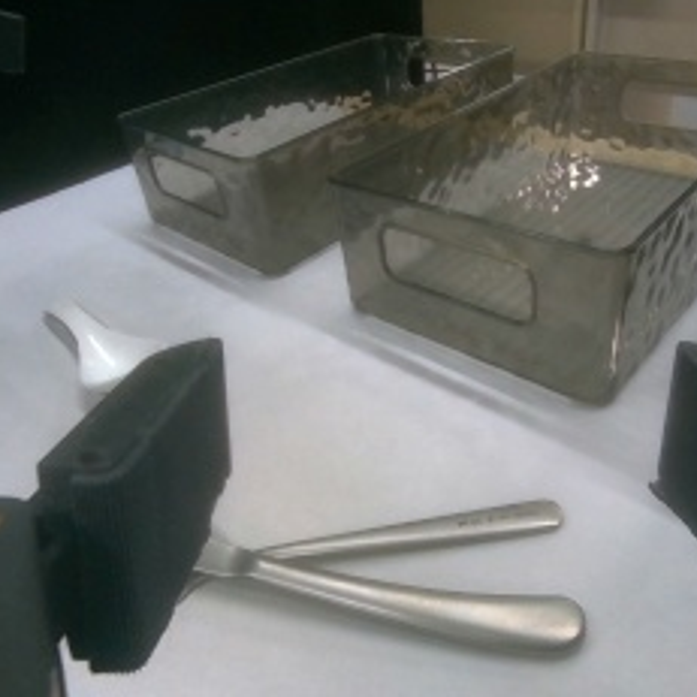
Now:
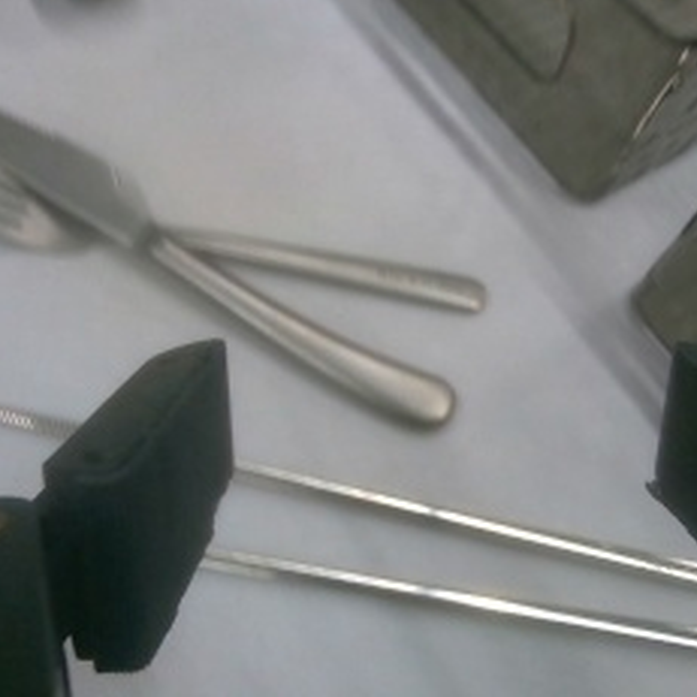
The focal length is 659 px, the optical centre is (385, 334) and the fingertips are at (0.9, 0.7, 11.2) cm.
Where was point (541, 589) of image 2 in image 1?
out of view
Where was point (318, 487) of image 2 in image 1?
out of view
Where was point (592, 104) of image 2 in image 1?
[572, 328]
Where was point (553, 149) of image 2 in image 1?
[555, 374]
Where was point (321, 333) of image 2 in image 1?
[430, 595]
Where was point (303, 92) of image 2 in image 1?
[330, 404]
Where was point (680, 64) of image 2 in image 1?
[627, 270]
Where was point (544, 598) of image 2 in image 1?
out of view
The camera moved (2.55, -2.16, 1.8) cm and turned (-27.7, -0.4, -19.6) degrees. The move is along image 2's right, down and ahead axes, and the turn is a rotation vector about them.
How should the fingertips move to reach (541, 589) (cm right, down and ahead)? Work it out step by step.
In image 1: out of view, so can't triangulate
Depth by eye ≈ 18.9 cm
Right of the camera = (x − centre x) × depth ÷ focal length = (541 − 385) × 18.9 ÷ 659 = 4.5 cm
Down from the camera = (y − centre y) × depth ÷ focal length = (589 − 334) × 18.9 ÷ 659 = 7.3 cm
From the fingertips = (right, down, depth) − fingertips = (4.5, 7.3, 18.9) − (0.9, 0.7, 11.2) = (3.6, 6.6, 7.7) cm
Would the fingertips close on that exact spot? no
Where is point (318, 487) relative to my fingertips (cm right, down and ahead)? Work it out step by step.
In image 1: out of view, so can't triangulate
Depth by eye ≈ 19.4 cm
Right of the camera = (x − centre x) × depth ÷ focal length = (318 − 385) × 19.4 ÷ 659 = -2.0 cm
Down from the camera = (y − centre y) × depth ÷ focal length = (487 − 334) × 19.4 ÷ 659 = 4.5 cm
From the fingertips = (right, down, depth) − fingertips = (-2.0, 4.5, 19.4) − (0.9, 0.7, 11.2) = (-2.9, 3.8, 8.2) cm
Would the fingertips close on that exact spot? no
